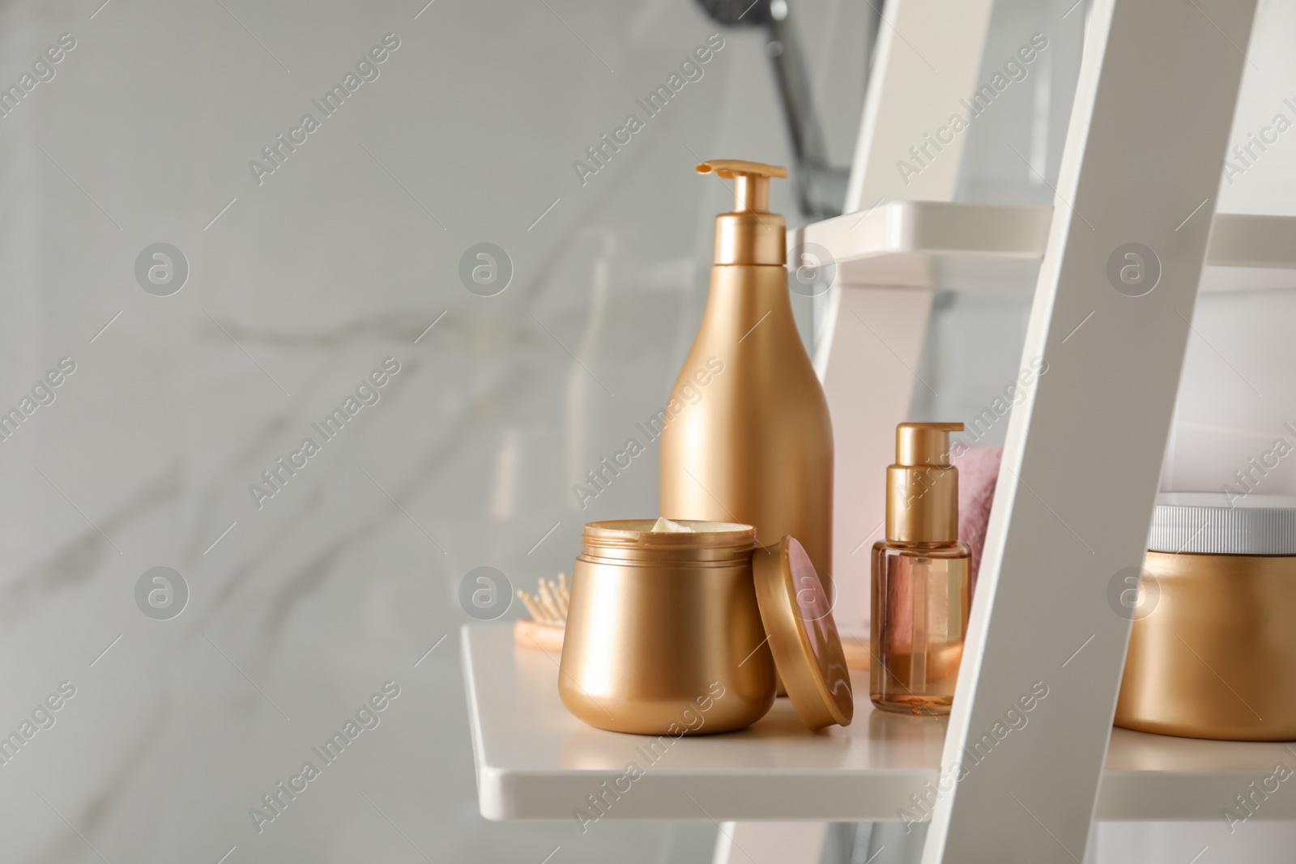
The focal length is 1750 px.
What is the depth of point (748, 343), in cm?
72.4
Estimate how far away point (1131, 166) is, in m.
0.591
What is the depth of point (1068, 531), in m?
0.598
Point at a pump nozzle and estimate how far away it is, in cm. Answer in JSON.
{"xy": [923, 486], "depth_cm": 69.1}
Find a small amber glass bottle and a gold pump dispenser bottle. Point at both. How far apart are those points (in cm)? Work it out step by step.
Small amber glass bottle: at (919, 576), depth: about 68.4 cm
Gold pump dispenser bottle: at (751, 389), depth: about 71.4 cm
Offset in the image plane: about 9.8 cm
Depth offset = 71.4 - 68.4 = 3.0 cm
Total distance = sqrt(offset in the image plane^2 + depth offset^2) = sqrt(9.8^2 + 3.0^2) = 10.2 cm
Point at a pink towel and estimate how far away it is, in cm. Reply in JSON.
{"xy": [976, 498], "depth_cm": 76.1}
